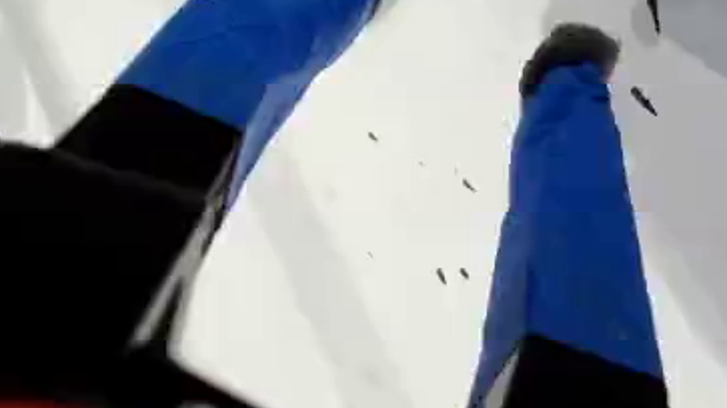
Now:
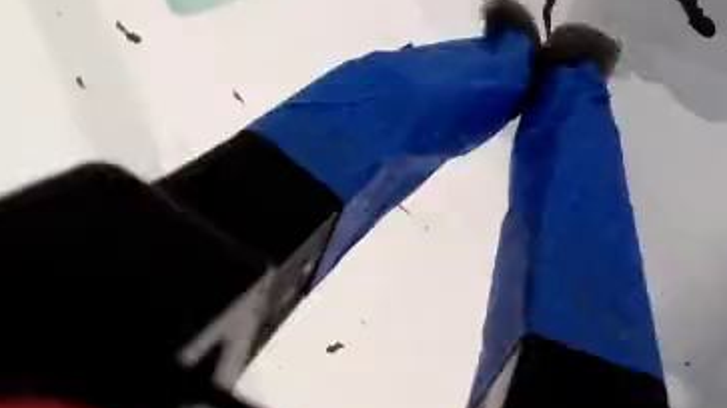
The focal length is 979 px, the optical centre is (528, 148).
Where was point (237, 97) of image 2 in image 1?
[379, 145]
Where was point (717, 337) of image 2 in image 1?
out of view
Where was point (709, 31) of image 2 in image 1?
out of view
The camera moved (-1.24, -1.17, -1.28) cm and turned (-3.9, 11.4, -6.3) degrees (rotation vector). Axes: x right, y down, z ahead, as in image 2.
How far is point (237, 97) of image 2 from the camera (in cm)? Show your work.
Same point in image 1: (379, 145)
Lens distortion: small
With the camera's turn undone = (379, 145) rotated by (3.9, -11.4, 6.3) degrees = (175, 48)
Shift in x = 175 - 237 = -62 px
Pixels from centre = 175 - 528 = -353 px
Depth = (focal length * move right - pixels from centre * move ahead) / shift = (979 * (-1.24) - (-353) * (-1.28)) / (-62) = (-1213.96 - 451.84) / (-62) = -1665.8 / (-62) = 26.9 cm
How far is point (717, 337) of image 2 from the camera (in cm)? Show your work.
Same point in image 1: out of view, so can't triangulate
Depth by eye ≈ 18.4 cm
